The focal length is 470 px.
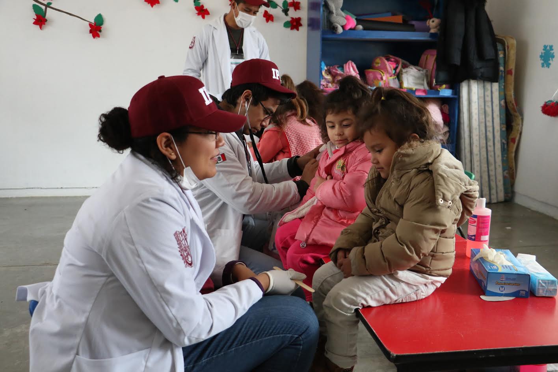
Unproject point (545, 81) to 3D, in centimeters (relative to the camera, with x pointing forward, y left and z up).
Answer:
(423, -240, 94)

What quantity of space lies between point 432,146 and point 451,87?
3.59 m

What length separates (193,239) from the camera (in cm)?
128

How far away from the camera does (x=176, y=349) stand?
3.88 feet

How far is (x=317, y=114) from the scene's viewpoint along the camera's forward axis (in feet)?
9.22

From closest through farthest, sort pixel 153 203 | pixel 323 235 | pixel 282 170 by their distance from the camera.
pixel 153 203, pixel 323 235, pixel 282 170

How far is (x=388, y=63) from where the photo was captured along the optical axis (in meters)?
4.60

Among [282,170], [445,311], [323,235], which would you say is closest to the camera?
[445,311]

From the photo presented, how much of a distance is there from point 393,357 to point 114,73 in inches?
184

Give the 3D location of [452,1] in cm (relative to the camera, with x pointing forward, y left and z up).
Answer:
(430, -159, 169)

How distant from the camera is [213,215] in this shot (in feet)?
6.82

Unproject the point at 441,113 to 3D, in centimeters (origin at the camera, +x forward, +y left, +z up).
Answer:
(478, -165, 74)

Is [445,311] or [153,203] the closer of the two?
[153,203]

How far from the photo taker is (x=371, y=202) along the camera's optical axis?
1689mm

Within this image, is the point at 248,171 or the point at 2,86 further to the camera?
the point at 2,86

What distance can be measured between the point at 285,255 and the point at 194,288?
101 cm

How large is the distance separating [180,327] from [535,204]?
421 cm

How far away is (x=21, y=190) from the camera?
5148mm

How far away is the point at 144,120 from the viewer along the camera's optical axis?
1.19 metres

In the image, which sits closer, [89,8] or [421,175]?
[421,175]

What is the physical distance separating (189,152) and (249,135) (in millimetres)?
1092

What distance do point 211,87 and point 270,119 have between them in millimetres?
1778

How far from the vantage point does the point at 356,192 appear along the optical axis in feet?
6.38
